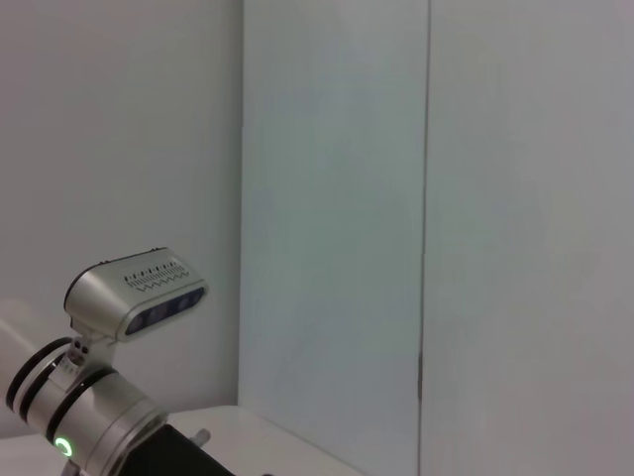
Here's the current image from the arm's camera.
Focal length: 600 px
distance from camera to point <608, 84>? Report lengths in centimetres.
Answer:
Around 46.0 centimetres.
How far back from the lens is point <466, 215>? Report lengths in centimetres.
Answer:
Around 56.2 centimetres.
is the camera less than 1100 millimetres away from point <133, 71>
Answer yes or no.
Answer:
Yes.
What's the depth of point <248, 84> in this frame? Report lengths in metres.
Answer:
Around 0.868 metres.
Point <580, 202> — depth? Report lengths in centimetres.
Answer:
Around 47.7 centimetres.
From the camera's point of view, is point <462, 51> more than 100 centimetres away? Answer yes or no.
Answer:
No.
